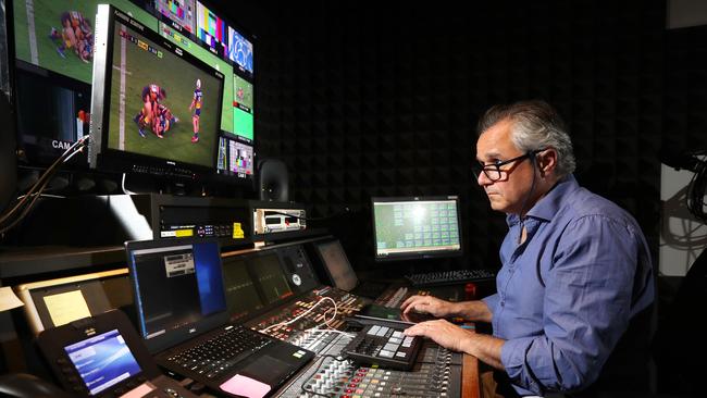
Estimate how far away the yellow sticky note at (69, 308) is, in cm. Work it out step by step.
Edges: (48, 312), (86, 300)
Physical span ≈ 8.4 cm
Span in the image = √((86 − 48)² + (312 − 300)²) = 40 px
Focal length ≈ 400 px
Depth = focal length × physical span / span in the image = 400 × 8.4 / 40 = 84.0 cm
